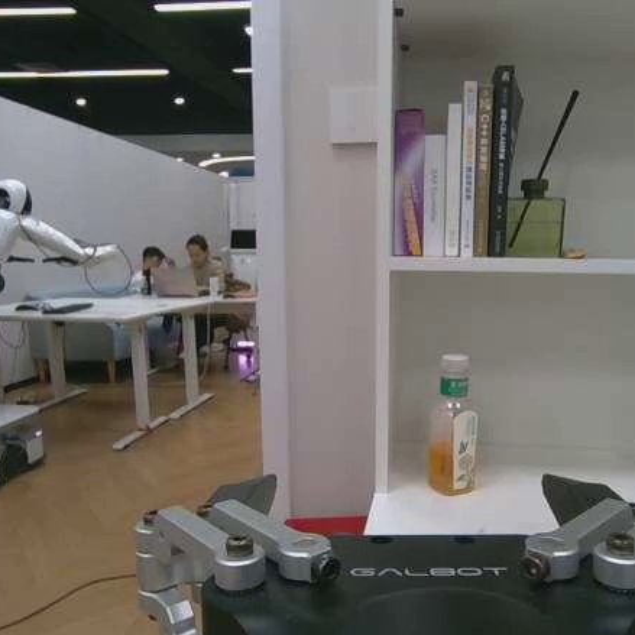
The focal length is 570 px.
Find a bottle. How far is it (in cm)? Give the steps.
Position in the image: (454, 420)
Endpoints: (450, 495), (457, 355)
Span in pixels = sqrt((457 - 450)**2 + (495 - 355)**2) = 140 px
Actual span ~ 20.6 cm
Depth = focal length * actual span / span in pixels = 570 * 20.6 / 140 = 83.9 cm
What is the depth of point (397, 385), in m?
1.02
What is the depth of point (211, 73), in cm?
580.3
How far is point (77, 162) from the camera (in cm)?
472.6
